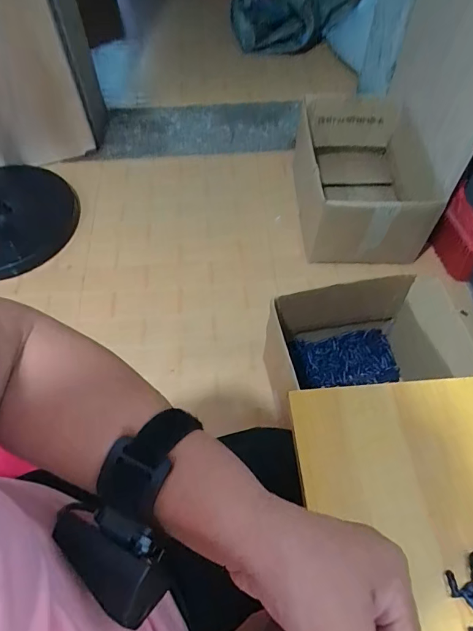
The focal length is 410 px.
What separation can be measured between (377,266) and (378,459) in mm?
784

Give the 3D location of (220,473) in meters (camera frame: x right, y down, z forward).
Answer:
(-0.008, 0.085, 0.220)

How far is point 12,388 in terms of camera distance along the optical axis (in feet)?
0.795

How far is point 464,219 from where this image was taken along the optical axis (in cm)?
100.6

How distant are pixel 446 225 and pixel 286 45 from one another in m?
0.975

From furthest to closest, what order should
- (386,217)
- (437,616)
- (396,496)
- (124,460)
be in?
1. (386,217)
2. (396,496)
3. (437,616)
4. (124,460)

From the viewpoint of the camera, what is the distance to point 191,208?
1239 mm

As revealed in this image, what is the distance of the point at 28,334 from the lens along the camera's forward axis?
0.828 feet

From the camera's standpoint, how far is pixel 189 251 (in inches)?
45.06

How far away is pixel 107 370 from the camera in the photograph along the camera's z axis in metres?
0.256

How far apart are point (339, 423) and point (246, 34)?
5.430 feet

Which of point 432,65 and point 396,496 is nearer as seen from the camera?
point 396,496

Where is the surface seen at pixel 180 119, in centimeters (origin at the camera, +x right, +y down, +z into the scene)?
(-17.6, -61.4, 129.0)

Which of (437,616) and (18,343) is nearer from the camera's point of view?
(18,343)

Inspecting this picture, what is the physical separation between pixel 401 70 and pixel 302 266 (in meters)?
0.631

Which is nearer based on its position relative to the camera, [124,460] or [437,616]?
[124,460]

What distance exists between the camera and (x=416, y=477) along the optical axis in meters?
0.340

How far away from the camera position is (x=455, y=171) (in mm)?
878

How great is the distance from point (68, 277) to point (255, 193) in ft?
1.848

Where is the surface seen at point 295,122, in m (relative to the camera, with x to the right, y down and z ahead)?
(0.189, -0.624, 1.328)

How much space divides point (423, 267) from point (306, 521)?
1.007 metres

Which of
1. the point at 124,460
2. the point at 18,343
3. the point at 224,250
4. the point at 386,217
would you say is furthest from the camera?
the point at 224,250

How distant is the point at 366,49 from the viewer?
1280 mm
